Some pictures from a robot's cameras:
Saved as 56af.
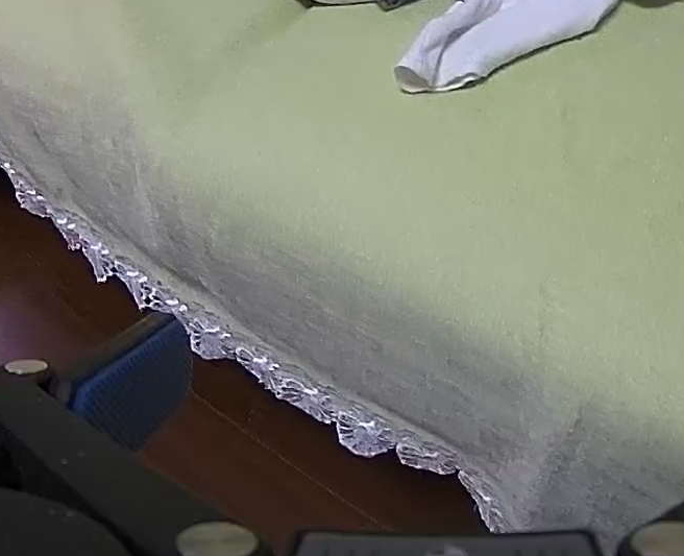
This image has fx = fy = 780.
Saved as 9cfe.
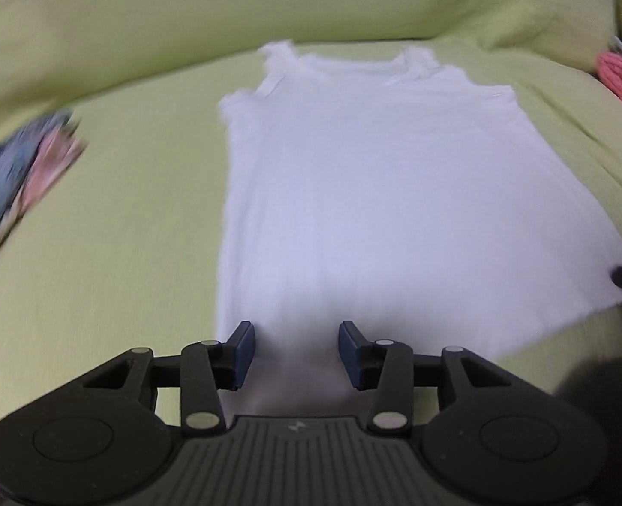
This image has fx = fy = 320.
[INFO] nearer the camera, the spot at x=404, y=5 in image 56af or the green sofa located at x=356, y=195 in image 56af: the green sofa located at x=356, y=195 in image 56af
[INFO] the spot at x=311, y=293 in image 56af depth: 18.3 inches
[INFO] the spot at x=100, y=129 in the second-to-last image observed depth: 21.5 inches
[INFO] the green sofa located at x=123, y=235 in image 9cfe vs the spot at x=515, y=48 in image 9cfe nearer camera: the green sofa located at x=123, y=235 in image 9cfe
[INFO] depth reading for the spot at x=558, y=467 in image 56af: 15.7 inches
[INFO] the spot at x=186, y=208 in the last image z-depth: 9.9 inches
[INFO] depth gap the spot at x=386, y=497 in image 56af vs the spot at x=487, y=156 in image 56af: 17.0 inches
